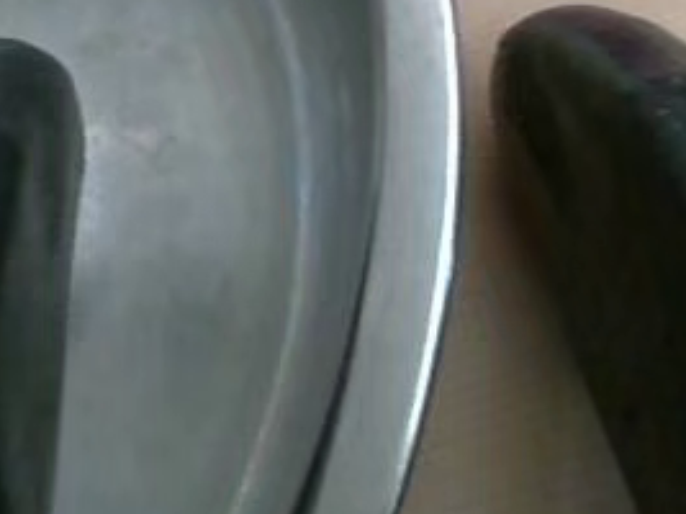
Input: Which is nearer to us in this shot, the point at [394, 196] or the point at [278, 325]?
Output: Should be the point at [394, 196].
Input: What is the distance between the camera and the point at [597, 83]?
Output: That's 9.0 centimetres.
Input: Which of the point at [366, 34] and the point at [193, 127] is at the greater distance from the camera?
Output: My answer is the point at [193, 127].
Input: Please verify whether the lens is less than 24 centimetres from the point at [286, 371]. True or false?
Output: true
